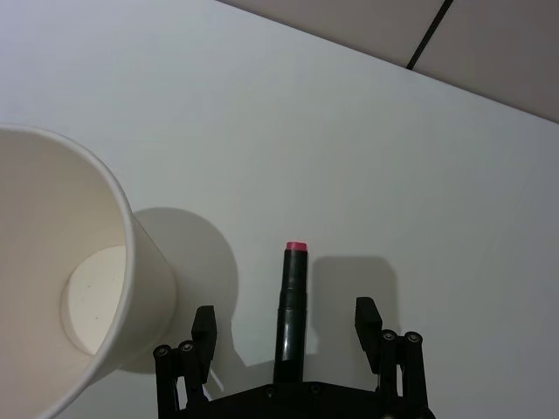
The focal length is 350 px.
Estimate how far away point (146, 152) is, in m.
0.236
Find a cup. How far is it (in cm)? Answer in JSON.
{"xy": [147, 283], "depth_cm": 11.8}
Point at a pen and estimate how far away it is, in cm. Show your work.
Pixel: (294, 266)
Edges: (278, 312), (306, 313)
Span in the image = sqrt((306 - 278)**2 + (313 - 312)**2) = 28 px
Real span ~ 1.6 cm
Depth = focal length * real span / span in the image = 350 * 1.6 / 28 = 20.0 cm
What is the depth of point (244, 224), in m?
0.226
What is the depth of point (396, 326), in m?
0.211
